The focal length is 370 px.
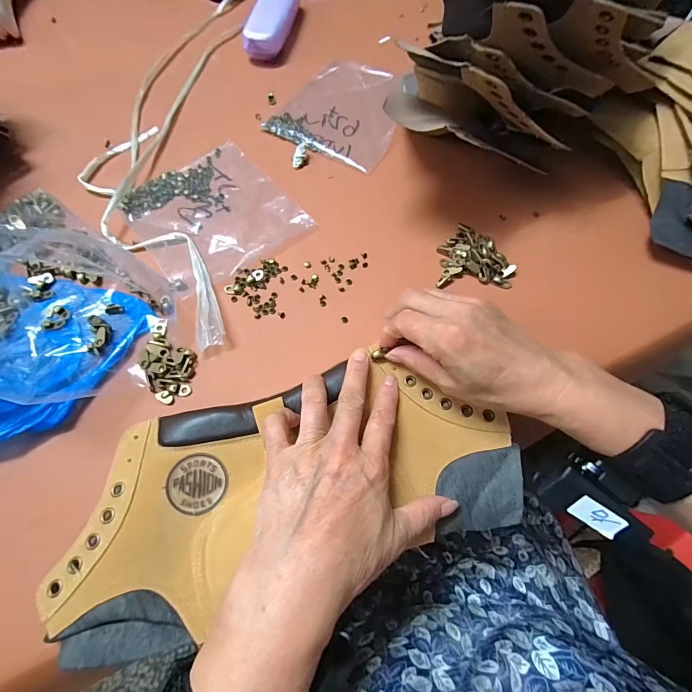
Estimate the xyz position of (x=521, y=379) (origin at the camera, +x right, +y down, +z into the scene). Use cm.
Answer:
(11.0, 2.1, 23.1)

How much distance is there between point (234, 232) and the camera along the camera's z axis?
13.93 inches

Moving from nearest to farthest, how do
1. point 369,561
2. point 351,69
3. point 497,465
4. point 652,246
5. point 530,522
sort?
point 369,561 < point 497,465 < point 652,246 < point 530,522 < point 351,69

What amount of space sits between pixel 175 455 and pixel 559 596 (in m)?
0.37

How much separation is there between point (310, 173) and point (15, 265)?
28.9 centimetres

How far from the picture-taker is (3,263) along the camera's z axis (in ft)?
1.09

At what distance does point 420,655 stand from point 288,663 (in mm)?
128

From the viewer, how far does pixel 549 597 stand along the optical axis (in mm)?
339

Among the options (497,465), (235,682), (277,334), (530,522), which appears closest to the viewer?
(235,682)

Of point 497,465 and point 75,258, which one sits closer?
point 497,465

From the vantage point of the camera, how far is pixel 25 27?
0.50m

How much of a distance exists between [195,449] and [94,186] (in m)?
0.31

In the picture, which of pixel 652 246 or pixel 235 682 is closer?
pixel 235 682

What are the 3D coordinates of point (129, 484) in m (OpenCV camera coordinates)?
(-0.146, 0.093, 0.247)

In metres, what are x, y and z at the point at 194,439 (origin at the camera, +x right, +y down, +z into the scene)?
(-0.106, 0.066, 0.259)

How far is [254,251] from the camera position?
1.127ft

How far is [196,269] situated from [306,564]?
26.1cm

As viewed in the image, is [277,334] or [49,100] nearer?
[277,334]

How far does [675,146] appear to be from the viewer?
33.1 cm

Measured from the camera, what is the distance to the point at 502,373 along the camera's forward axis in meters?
0.23

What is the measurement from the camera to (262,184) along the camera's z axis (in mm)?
382

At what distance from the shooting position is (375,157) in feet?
1.30

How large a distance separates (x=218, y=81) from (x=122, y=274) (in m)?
0.29
